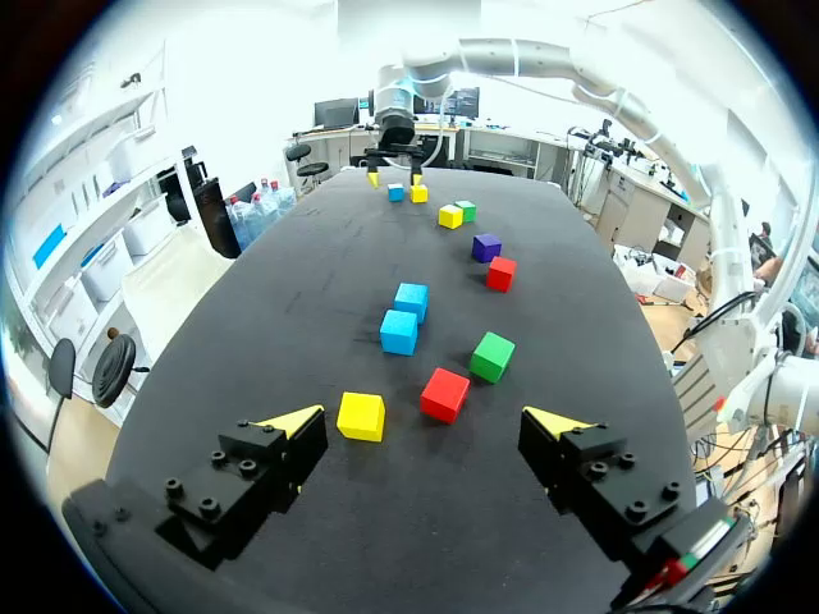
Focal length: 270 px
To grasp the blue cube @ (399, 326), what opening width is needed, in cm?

about 3.5 cm

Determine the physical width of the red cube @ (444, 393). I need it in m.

about 0.030 m

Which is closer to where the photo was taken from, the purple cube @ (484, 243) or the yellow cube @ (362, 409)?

the yellow cube

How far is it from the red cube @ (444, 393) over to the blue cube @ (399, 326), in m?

about 0.079 m

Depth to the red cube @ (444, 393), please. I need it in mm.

about 205 mm

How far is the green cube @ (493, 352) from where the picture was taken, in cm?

about 23.2 cm

